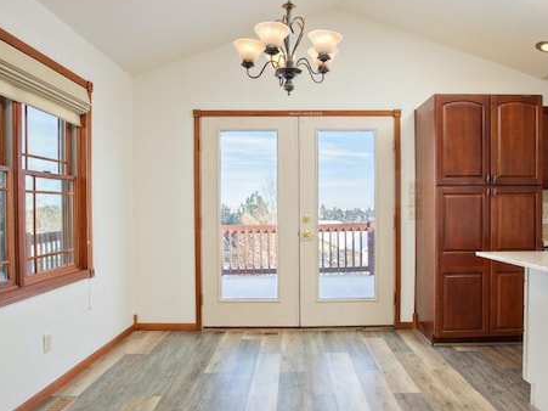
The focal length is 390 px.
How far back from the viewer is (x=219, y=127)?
3.96 m

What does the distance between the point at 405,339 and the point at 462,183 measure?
1.51 metres

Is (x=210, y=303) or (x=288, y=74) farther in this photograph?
(x=210, y=303)

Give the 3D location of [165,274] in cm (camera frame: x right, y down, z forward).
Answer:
(-108, 69, 398)

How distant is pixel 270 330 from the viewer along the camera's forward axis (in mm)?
3910

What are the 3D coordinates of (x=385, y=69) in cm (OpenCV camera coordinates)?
(112, -135, 394)

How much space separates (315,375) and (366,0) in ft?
10.8

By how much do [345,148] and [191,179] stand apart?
61.9 inches

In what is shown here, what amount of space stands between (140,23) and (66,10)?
0.56m

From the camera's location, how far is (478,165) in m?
3.35

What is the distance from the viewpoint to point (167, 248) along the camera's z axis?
13.1 feet

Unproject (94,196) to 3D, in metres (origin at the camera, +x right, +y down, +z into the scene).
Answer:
(-1.47, -0.07, 3.29)

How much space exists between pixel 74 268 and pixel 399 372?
260 cm

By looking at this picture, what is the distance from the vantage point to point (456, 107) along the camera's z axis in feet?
11.0

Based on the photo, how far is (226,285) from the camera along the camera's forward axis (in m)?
3.99

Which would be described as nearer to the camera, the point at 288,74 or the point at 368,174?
the point at 288,74

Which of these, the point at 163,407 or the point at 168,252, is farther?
the point at 168,252

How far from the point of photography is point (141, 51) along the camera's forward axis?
361 cm

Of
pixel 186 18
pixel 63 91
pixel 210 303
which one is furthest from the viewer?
pixel 210 303

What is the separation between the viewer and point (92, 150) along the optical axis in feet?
10.8

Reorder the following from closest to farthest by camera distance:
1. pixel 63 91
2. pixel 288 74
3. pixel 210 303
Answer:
pixel 288 74 < pixel 63 91 < pixel 210 303

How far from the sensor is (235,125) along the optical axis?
3956 mm

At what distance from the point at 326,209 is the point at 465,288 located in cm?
146
